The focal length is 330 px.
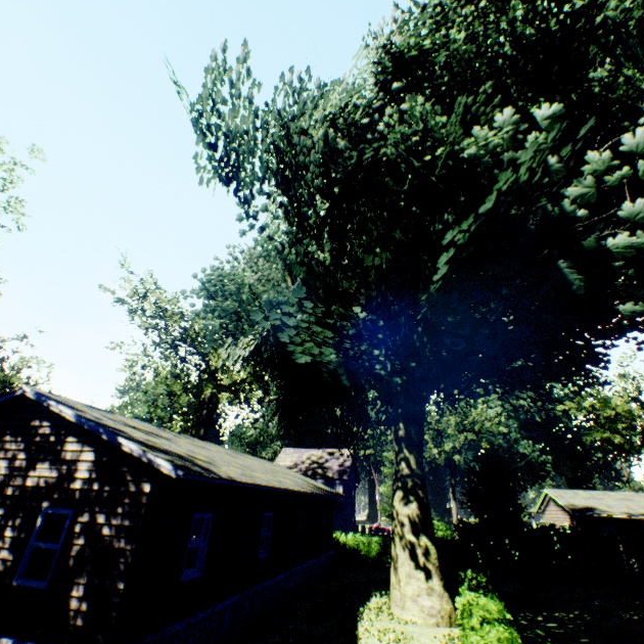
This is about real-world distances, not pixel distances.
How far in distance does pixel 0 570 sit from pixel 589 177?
16055 mm

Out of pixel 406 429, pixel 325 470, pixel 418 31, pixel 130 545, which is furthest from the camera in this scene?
pixel 325 470

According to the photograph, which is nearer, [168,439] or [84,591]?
[84,591]

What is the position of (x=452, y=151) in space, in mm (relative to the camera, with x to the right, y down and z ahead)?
(3272, -4270, 8225)

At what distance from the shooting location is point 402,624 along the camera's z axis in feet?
37.3

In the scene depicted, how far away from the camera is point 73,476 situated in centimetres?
875

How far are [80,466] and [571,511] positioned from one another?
132 ft

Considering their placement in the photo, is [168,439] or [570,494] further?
[570,494]

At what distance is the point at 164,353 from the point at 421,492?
2468cm

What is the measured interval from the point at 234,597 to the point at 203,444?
22.6ft

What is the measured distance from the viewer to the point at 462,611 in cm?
840

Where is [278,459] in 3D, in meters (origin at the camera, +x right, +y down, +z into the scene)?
(-6.52, 20.66, 49.06)

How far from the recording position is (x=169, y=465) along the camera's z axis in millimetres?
7552

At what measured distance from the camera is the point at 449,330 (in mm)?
11772

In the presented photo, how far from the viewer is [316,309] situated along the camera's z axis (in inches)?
597

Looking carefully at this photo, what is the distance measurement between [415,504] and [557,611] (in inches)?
366

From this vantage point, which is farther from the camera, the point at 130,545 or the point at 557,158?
the point at 130,545

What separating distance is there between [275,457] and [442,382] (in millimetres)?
75168

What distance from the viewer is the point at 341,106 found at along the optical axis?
33.7 ft

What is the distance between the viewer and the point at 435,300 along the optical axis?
928 centimetres

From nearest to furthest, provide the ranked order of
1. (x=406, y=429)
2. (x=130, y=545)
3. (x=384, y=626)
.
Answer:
1. (x=130, y=545)
2. (x=384, y=626)
3. (x=406, y=429)

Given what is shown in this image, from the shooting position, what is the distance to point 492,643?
275 inches

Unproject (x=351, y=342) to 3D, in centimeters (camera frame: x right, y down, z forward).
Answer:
(113, 81, 1263)
